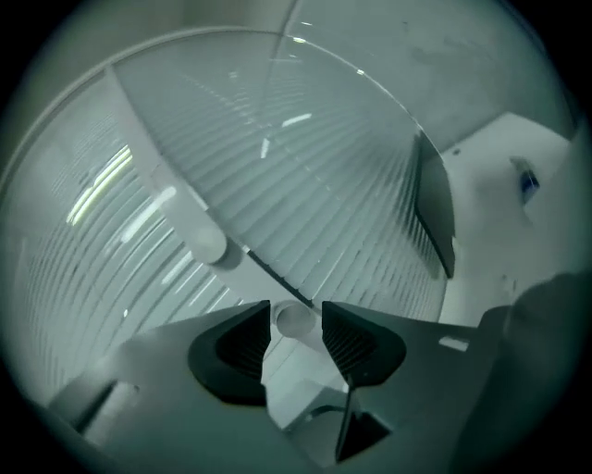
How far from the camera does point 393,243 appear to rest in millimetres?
220

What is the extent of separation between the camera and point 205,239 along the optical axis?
110 millimetres

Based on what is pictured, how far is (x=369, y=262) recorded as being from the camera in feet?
0.63

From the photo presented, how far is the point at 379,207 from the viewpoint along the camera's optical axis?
231mm

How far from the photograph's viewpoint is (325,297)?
156 mm

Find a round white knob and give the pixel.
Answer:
(293, 322)

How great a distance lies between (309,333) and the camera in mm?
127

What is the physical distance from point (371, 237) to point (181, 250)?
0.26 metres

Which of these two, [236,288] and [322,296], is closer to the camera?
[236,288]

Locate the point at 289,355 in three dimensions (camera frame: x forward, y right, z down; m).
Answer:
(0.126, -0.006, 0.132)

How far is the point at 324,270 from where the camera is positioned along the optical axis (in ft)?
0.54

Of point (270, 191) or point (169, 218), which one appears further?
point (270, 191)

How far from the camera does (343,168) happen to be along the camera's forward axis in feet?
0.74

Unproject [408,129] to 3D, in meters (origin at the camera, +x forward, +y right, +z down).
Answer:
(0.467, 0.547, -0.514)

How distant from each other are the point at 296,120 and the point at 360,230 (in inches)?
9.04

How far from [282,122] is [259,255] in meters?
0.23

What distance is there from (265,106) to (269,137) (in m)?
0.10

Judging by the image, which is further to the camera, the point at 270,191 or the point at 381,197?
the point at 381,197
